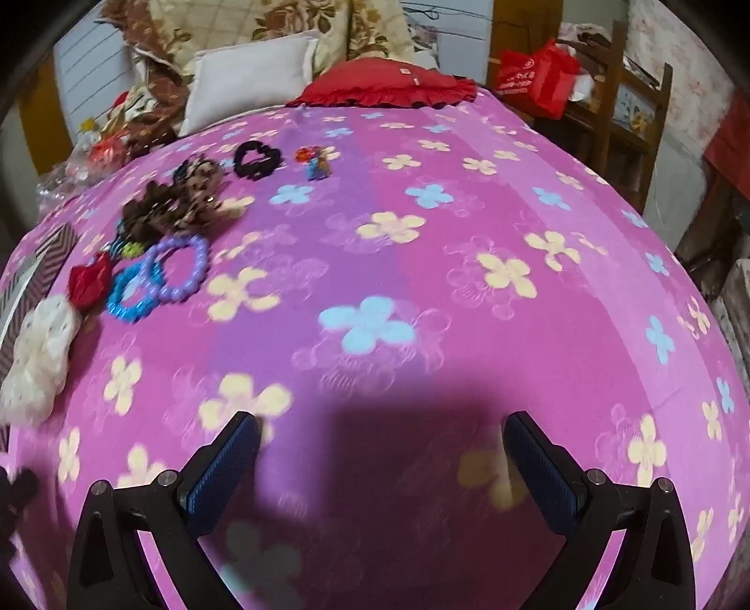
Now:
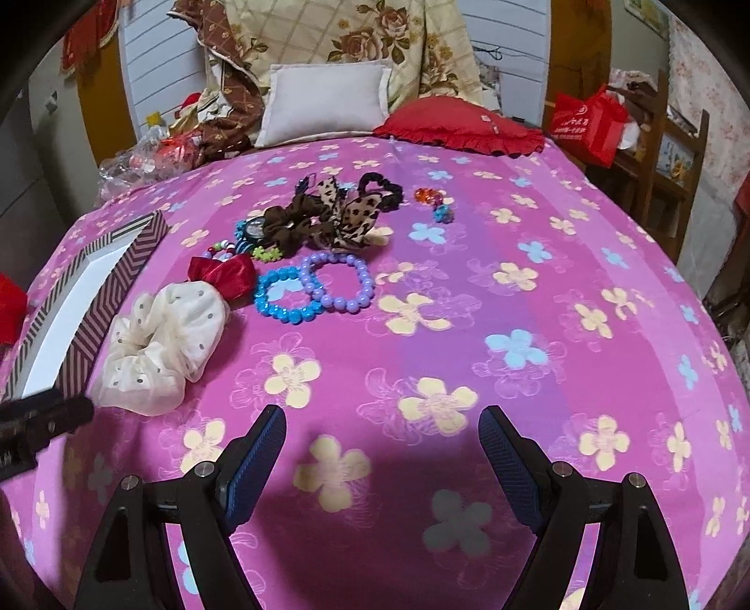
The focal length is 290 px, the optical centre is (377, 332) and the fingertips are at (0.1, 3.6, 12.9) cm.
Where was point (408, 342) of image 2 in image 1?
[225, 329]
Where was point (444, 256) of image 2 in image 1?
[301, 217]
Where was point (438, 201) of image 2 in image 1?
[319, 158]
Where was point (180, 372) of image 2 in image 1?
[48, 385]
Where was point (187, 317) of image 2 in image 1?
[50, 331]
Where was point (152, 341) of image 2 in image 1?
[29, 358]
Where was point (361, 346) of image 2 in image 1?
[178, 339]
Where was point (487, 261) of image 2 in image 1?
[355, 214]
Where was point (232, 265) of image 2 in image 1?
[95, 269]
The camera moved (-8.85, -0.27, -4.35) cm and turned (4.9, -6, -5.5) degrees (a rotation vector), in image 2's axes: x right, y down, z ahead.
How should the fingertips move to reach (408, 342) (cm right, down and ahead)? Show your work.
In image 1: (225, 329)
Lens distortion: too large to triangulate
Depth ≈ 19.2 cm
Right of the camera = (x - centre x) · depth / focal length = (408 - 377) · 19.2 / 290 = 2.1 cm
Down from the camera = (y - centre y) · depth / focal length = (342 - 332) · 19.2 / 290 = 0.7 cm
From the fingertips = (right, down, depth) - fingertips = (2.1, 0.7, 19.2) - (0.1, 3.6, 12.9) = (2.0, -2.9, 6.3) cm
Between the fingers? no
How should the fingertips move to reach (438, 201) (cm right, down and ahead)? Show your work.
In image 1: (319, 158)
Lens distortion: too large to triangulate
Depth ≈ 29.0 cm
Right of the camera ≈ 6.8 cm
Down from the camera ≈ -14.5 cm
From the fingertips = (right, down, depth) - fingertips = (6.8, -14.5, 29.0) - (0.1, 3.6, 12.9) = (6.7, -18.1, 16.1) cm
Between the fingers? no
